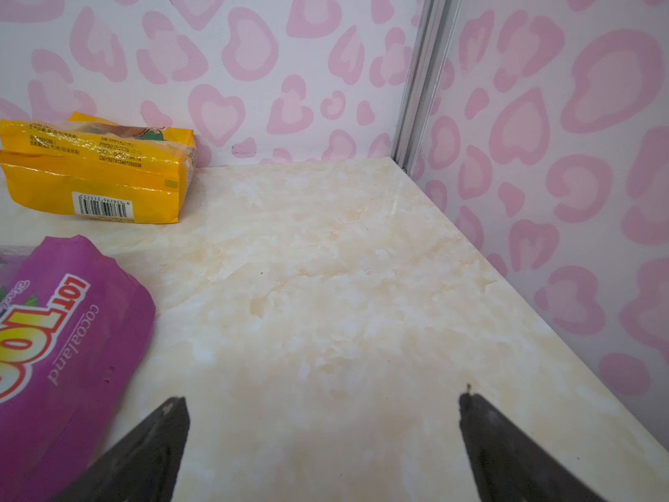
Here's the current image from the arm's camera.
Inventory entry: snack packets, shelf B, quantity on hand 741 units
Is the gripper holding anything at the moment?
No, it's open and empty.
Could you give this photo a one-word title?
Packets
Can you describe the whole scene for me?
A yellow packet and a purple packet lie on the left side of a cream, marble-patterned surface. Behind and to the right are white panels covered in pink hearts and rounded shapes. Two dark gripper fingertips reach in from the bottom edge, with a wide gap between them.
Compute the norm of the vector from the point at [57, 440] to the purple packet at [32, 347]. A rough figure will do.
0.04 metres
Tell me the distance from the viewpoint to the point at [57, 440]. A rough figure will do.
0.12 metres
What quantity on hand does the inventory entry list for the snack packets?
741 units
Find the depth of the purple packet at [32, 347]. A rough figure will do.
0.12 metres
